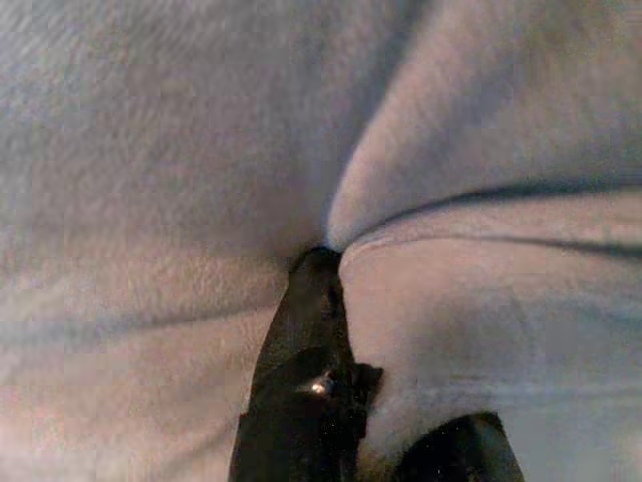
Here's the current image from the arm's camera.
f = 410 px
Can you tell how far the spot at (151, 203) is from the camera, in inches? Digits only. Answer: 2.5
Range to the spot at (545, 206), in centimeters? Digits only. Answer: 6.3
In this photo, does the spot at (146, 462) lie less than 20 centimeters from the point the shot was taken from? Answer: yep
